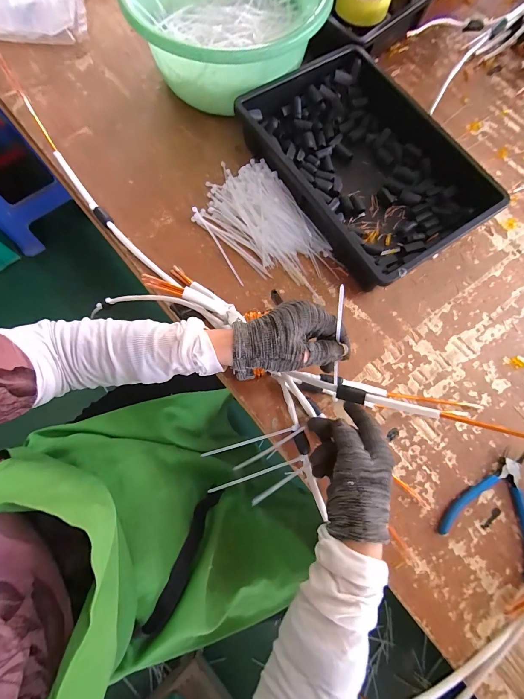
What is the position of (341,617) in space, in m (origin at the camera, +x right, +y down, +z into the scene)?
(0.064, 0.218, 0.223)

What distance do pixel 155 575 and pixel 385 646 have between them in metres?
1.02

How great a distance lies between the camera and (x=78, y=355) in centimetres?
29.3

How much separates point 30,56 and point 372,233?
2.267 feet

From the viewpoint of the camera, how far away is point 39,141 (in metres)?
0.47

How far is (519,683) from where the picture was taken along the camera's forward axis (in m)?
0.31

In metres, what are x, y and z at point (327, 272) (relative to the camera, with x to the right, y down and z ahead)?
(0.099, -0.116, 0.449)

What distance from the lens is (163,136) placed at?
0.50 metres

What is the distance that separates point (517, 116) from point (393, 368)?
0.56 metres

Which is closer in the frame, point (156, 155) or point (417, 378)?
point (417, 378)

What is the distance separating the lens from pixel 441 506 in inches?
14.12

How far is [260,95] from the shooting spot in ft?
1.51

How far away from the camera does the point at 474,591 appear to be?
33.8cm

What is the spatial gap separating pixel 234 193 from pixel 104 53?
0.39m

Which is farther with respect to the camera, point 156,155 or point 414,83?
point 414,83

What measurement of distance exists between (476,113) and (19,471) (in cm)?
87.8

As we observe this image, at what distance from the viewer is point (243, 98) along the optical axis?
45.1 centimetres

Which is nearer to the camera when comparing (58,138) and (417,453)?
(417,453)

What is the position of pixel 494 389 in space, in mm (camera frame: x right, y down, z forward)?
(327, 58, 409)

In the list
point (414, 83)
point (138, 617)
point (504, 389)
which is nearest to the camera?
point (138, 617)

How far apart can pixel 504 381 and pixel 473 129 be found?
458 millimetres

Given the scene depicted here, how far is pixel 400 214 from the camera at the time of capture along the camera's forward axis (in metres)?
0.48

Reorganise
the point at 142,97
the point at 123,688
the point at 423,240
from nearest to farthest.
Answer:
the point at 423,240, the point at 142,97, the point at 123,688
